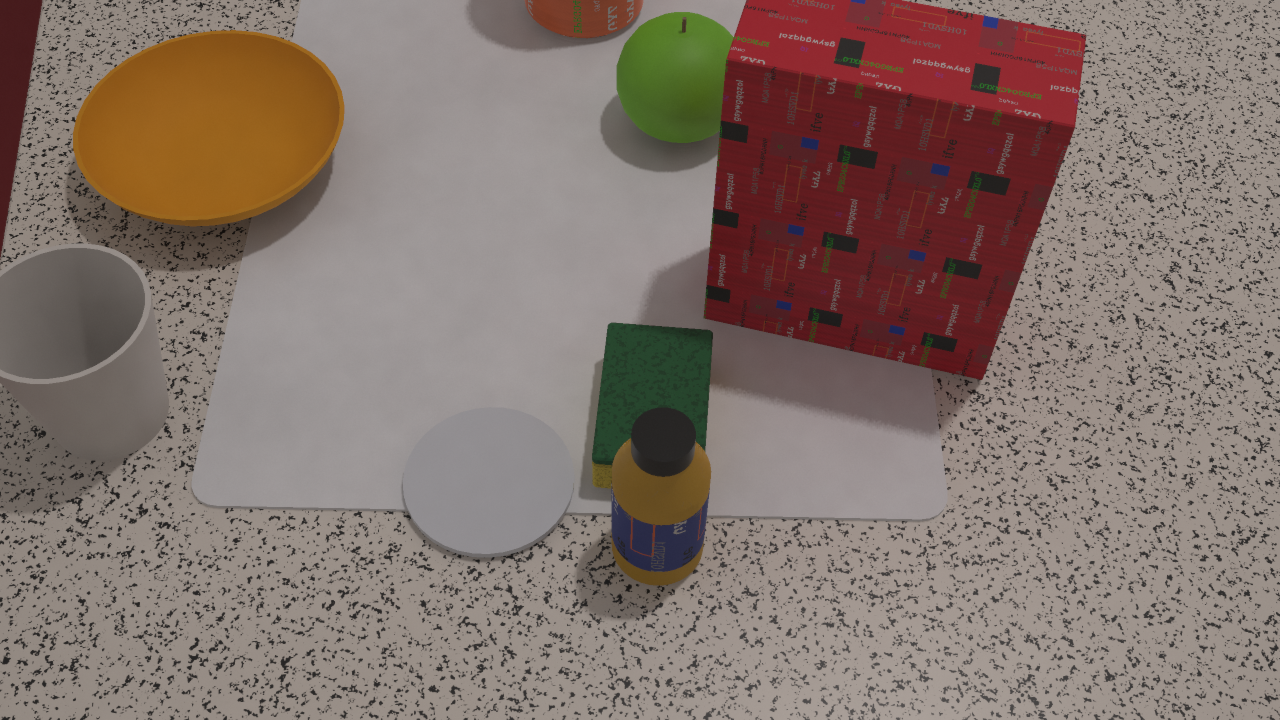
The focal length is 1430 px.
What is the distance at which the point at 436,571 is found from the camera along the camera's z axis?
0.74 metres

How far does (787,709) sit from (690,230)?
1.009ft

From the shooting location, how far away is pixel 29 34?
200.7cm

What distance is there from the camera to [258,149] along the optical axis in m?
0.90

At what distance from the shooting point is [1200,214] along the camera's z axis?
89.0 centimetres

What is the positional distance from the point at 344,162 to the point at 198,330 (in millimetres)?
148

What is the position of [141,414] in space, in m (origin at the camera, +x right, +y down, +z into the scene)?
(-0.262, 0.029, 0.753)

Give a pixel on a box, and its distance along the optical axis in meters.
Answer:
(885, 174), 0.702 meters

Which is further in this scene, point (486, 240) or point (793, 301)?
point (486, 240)

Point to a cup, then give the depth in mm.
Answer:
[72, 334], 777 mm

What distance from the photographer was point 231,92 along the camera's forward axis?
0.92 m

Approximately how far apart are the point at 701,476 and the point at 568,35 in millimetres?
404

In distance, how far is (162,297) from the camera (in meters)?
0.84

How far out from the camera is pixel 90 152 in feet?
2.83

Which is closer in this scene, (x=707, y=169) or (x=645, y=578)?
(x=645, y=578)

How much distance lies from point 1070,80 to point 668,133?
283 mm

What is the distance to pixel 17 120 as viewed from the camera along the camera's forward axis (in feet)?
6.26

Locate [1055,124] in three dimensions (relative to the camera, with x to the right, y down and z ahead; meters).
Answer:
(0.189, -0.107, 0.649)

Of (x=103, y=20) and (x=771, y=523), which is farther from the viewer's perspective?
(x=103, y=20)
